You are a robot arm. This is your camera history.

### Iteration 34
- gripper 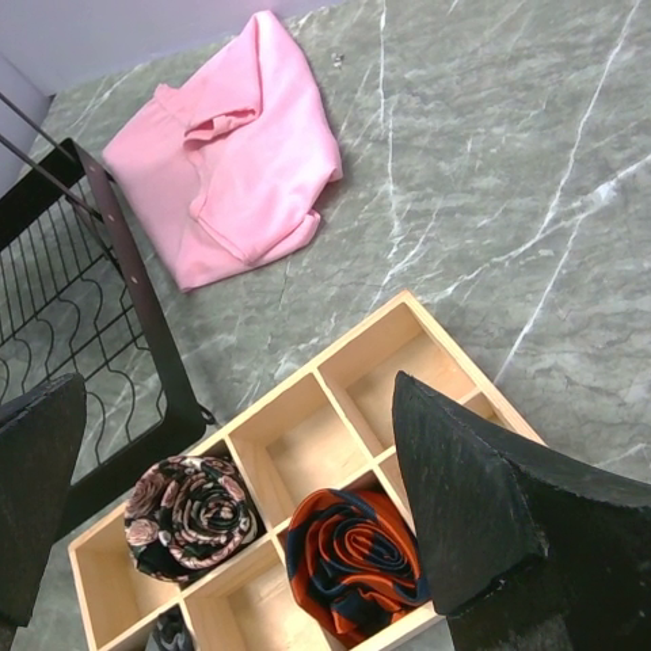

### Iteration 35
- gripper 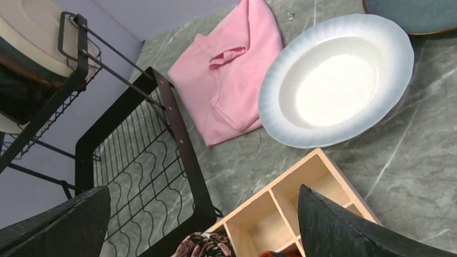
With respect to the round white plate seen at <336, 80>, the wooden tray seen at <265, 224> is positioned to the left in the frame.
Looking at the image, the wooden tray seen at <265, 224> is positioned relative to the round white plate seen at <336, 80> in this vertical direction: down.
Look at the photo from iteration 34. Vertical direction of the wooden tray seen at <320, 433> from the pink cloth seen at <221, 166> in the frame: down
